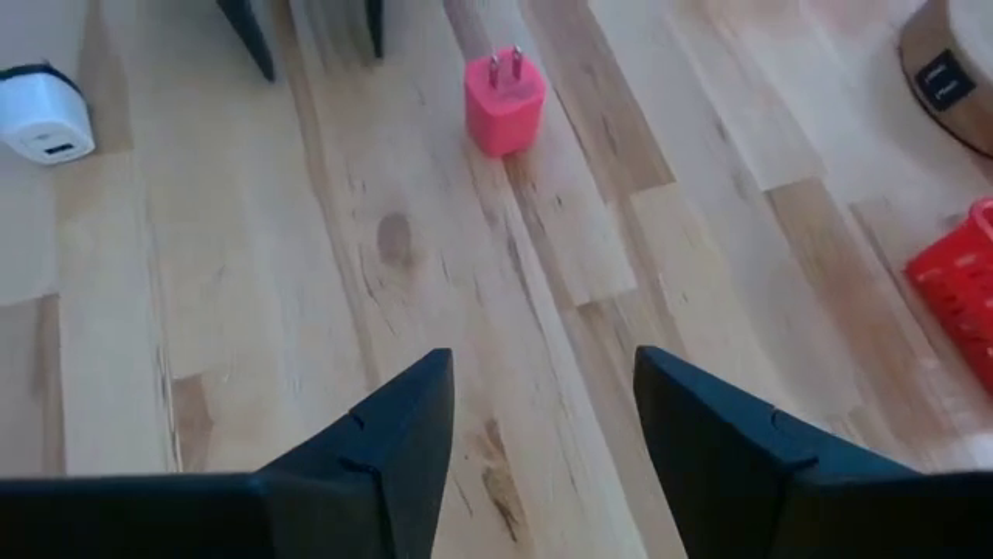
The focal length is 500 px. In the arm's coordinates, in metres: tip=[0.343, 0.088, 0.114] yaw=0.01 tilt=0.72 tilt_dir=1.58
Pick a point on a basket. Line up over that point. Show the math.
Basket: pixel (950, 272)
Spot straight below the gripper: (530, 420)
Gap right in the image ~ 0.201 m
Gap up in the image ~ 0.067 m
Image right, in the arm's axes = (cos(yaw), sin(yaw)) = (cos(0.01), sin(0.01)) = (1.000, 0.010)
Image up, in the arm's axes = (-sin(yaw), cos(yaw)) = (-0.010, 1.000)
Move = gap right * image right + gap up * image up = 0.201 * (1.000, 0.010) + 0.067 * (-0.010, 1.000) = (0.200, 0.069) m
New position = tip + move = (0.343, 0.088) + (0.200, 0.069) = (0.543, 0.157) m
Length of the move = sqrt(0.200**2 + 0.069**2) = 0.212 m
Lined up already (within 0.02 m)? 0.212 >= 0.02, so no
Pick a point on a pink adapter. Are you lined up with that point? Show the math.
Pink adapter: pixel (505, 83)
Spot straight below the gripper: (530, 420)
Gap right in the image ~ -0.012 m
Gap up in the image ~ 0.152 m
Image right, in the arm's axes = (cos(yaw), sin(yaw)) = (cos(0.01), sin(0.01)) = (1.000, 0.010)
Image up, in the arm's axes = (-sin(yaw), cos(yaw)) = (-0.010, 1.000)
Move = gap right * image right + gap up * image up = -0.012 * (1.000, 0.010) + 0.152 * (-0.010, 1.000) = (-0.014, 0.152) m
New position = tip + move = (0.343, 0.088) + (-0.014, 0.152) = (0.329, 0.240) m
Length of the move = sqrt((-0.014)**2 + 0.152**2) = 0.153 m
Lined up (within 0.02 m)? 0.153 >= 0.02, so no
